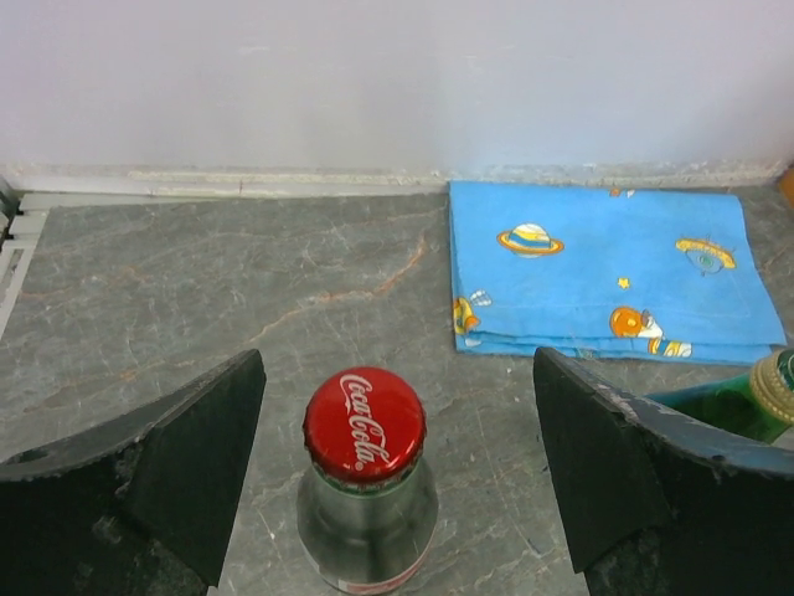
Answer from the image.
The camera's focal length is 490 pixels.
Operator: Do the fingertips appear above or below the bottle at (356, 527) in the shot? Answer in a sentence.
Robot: The fingertips appear above the bottle at (356, 527) in the shot.
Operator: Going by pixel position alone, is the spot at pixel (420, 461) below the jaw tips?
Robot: Yes.
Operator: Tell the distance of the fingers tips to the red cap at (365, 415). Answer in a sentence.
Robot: Measured at the fingertips, my distance to the red cap at (365, 415) is 4.5 cm.
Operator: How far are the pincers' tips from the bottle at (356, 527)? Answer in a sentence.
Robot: The bottle at (356, 527) is located 4.9 cm from the end effector's fingertips.
